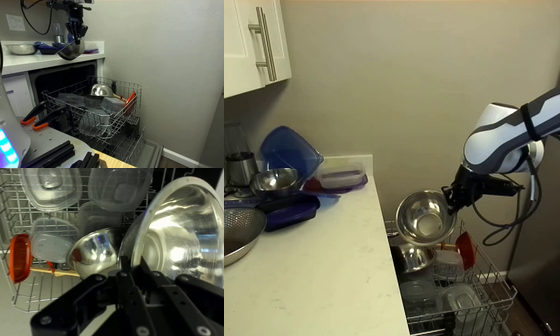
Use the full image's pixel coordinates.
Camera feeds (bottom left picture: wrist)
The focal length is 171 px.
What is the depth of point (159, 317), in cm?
8.8
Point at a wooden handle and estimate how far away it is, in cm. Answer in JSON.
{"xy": [53, 271], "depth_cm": 65.6}
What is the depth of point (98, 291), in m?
0.113
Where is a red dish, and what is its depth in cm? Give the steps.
Position in the image: (19, 258)
Endpoints: (19, 282), (21, 233)
Size in the image = sqrt((21 - 19)^2 + (282 - 233)^2) = 49 px
Real size ≈ 16.2 cm
Depth = focal length * real size / size in the image = 171 * 16.2 / 49 = 56.5 cm
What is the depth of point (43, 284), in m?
0.763
